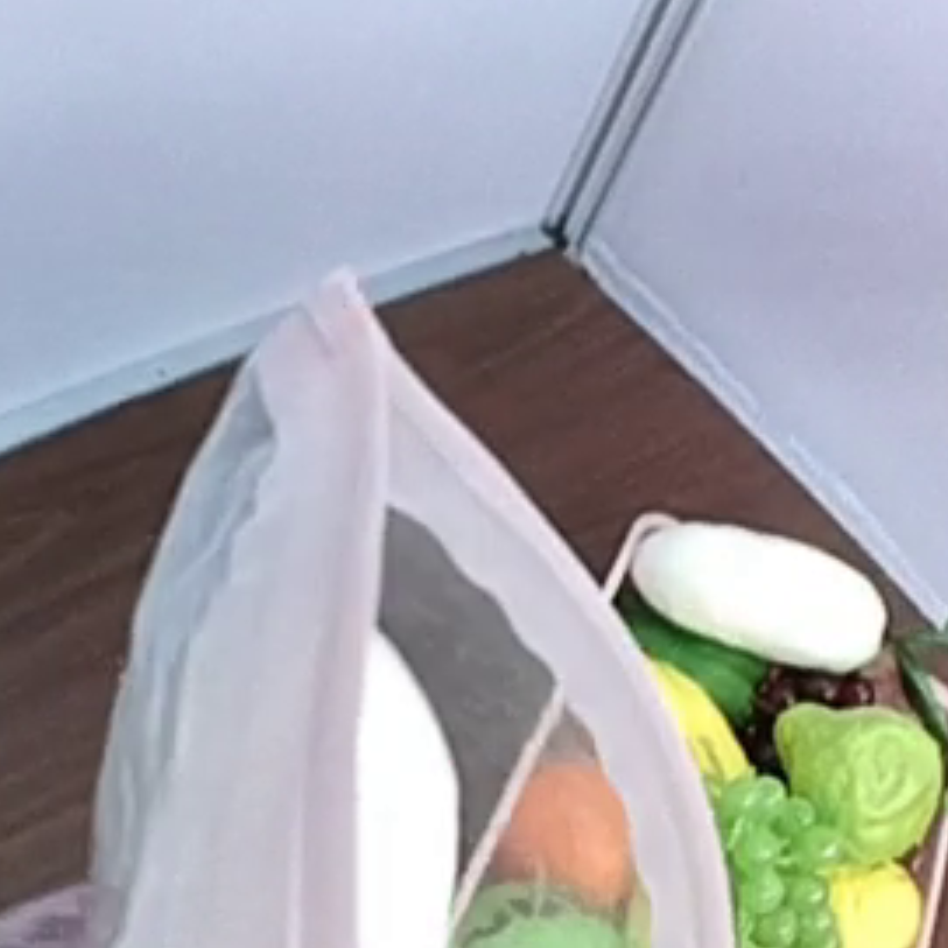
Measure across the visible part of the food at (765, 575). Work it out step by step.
Actual size ≈ 5.5 cm
Edge pixels: (742, 646), (779, 536)
Size in the image = √((779 - 742)² + (646 - 536)²) = 116 px
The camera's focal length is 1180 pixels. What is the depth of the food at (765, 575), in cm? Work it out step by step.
Depth = focal length × actual size / size in the image = 1180 × 5.5 / 116 = 55.9 cm
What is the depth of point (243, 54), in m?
0.536
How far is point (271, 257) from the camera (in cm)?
68.4
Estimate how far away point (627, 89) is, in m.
0.758
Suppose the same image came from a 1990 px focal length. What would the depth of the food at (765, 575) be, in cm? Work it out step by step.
Depth = focal length × actual size / size in the image = 1990 × 5.5 / 116 = 94.4 cm
